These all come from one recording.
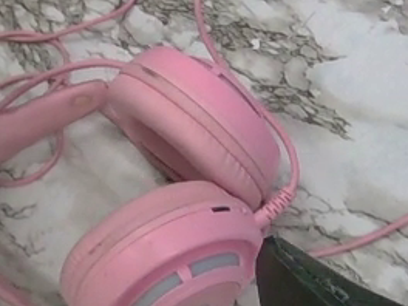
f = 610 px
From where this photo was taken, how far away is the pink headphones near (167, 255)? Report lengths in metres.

0.270

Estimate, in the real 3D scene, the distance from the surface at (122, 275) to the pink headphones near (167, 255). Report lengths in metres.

0.023

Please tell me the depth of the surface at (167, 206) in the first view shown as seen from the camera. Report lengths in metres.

0.288

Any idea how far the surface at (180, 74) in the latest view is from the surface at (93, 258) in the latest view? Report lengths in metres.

0.119

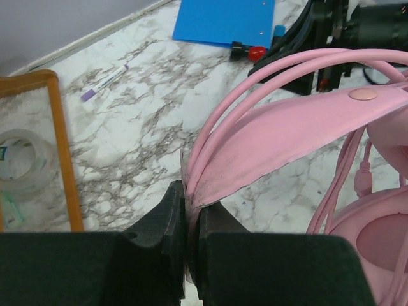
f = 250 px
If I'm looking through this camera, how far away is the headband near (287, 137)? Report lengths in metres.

0.104

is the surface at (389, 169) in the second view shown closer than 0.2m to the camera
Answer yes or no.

no

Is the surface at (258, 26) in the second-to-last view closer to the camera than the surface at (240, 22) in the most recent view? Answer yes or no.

yes

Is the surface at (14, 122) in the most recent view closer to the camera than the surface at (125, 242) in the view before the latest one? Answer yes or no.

no

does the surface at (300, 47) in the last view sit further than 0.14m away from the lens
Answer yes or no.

yes

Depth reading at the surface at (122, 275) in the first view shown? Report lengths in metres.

0.271

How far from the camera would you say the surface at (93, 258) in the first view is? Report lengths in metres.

0.279

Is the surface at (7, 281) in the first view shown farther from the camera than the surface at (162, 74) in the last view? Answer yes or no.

no

